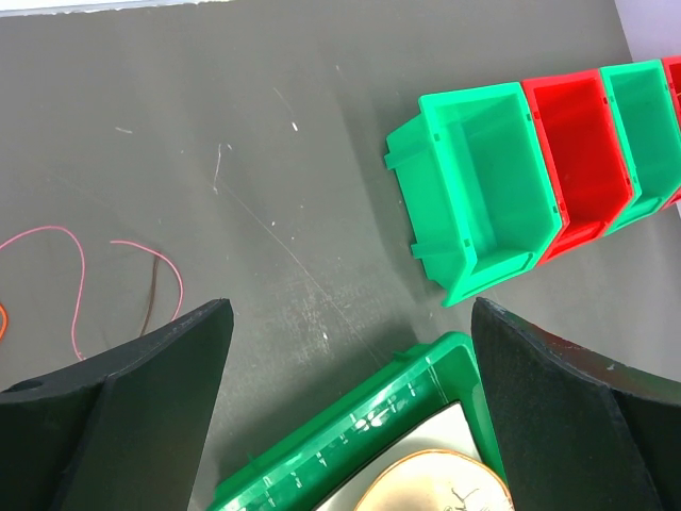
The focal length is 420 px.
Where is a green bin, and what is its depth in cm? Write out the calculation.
Location: (636, 89)
Endpoints: (638, 63), (645, 216)
Size in pixels = √((645 - 638)² + (216 - 63)²) = 153 px
Actual size ≈ 18.1 cm
Depth = focal length × actual size / size in pixels = 420 × 18.1 / 153 = 49.7 cm
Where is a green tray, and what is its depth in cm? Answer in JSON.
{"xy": [466, 160], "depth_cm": 44.5}
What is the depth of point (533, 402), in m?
0.10
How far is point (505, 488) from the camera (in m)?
0.38
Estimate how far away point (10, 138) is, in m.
0.28
